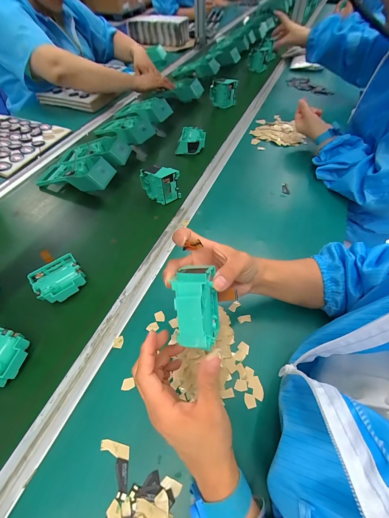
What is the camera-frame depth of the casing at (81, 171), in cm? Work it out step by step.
Edges: (41, 176), (114, 176)
True span parallel to the image plane ≈ 17.5 cm
Apparent span = 114 - 41 = 73 px
Focal length ≈ 230 px
Depth = focal length * true span / apparent span = 230 * 17.5 / 73 = 55.1 cm
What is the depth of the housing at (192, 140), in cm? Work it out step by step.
Edges: (178, 141), (205, 141)
True span parallel to the image plane ≈ 7.4 cm
Apparent span = 205 - 178 = 27 px
Depth = focal length * true span / apparent span = 230 * 7.4 / 27 = 63.0 cm
